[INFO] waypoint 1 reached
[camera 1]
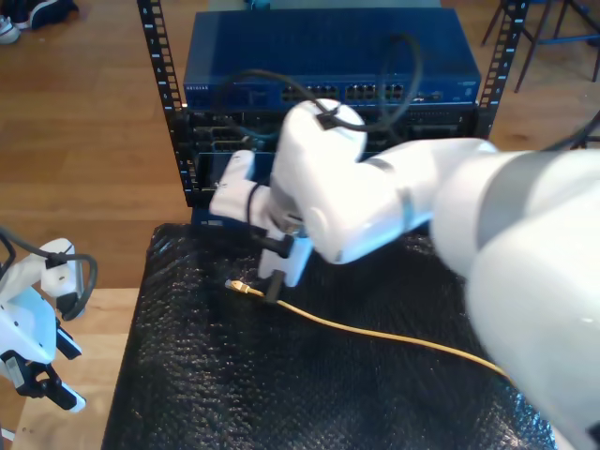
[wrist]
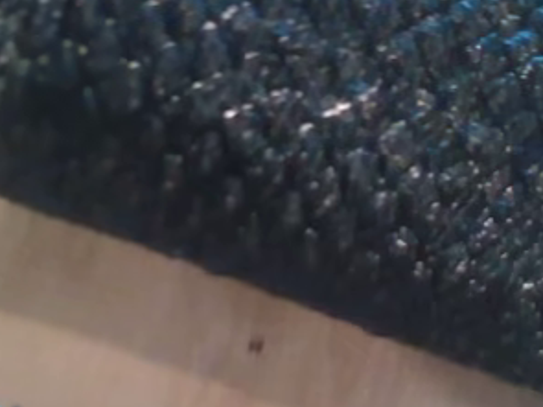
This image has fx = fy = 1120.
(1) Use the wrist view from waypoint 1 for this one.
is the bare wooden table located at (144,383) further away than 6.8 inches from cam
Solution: yes
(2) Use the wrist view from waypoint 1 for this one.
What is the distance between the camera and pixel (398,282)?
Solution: Approximately 9.0 inches.
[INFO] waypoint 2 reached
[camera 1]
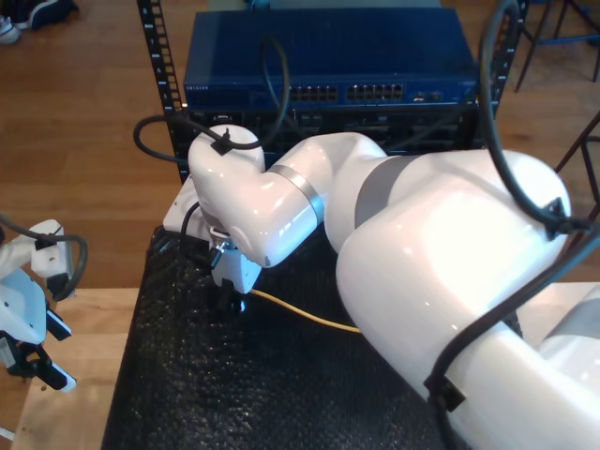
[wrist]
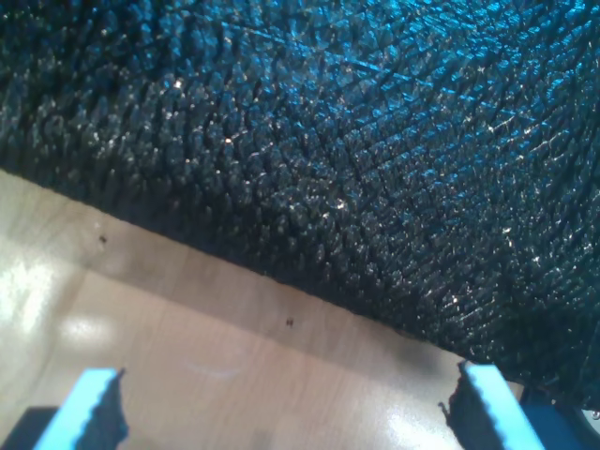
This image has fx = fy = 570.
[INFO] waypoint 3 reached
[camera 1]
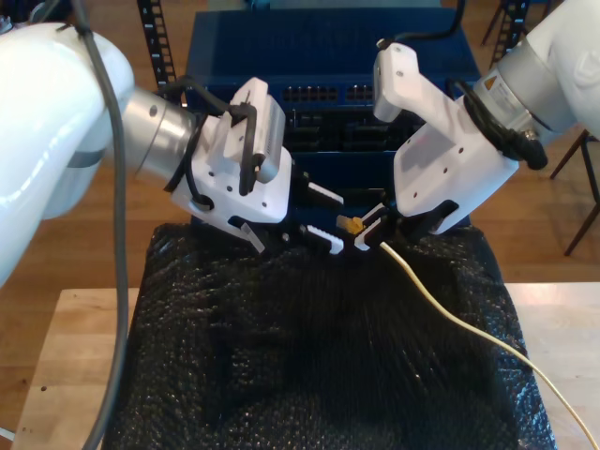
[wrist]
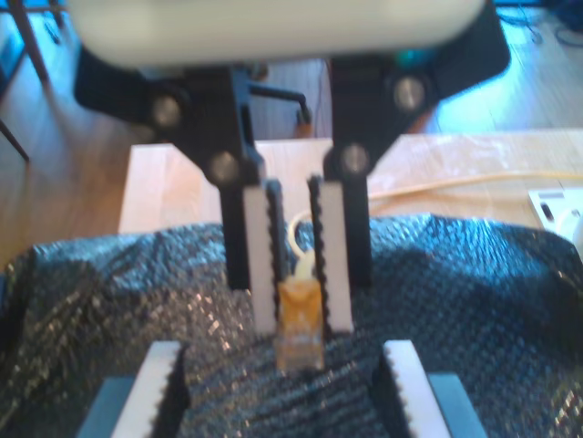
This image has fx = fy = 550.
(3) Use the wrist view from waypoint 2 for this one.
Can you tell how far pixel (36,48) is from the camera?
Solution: The depth is 8.3 inches.
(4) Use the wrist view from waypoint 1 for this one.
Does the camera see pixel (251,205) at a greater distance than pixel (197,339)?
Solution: no
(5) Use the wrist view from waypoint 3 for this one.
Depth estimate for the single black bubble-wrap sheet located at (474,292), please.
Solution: Around 17.9 inches.
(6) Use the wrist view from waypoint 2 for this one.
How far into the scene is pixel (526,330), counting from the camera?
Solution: 10.4 inches, roughly.
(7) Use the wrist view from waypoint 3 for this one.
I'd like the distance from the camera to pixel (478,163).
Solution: It's 26.8 inches away.
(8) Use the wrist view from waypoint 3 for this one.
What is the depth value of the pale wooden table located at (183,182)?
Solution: Its depth is about 26.1 inches.
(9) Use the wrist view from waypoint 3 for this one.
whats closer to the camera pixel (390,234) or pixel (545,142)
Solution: Pixel (390,234), it seems.
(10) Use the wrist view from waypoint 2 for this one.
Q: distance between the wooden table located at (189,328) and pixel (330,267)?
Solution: 4.5 inches or so.
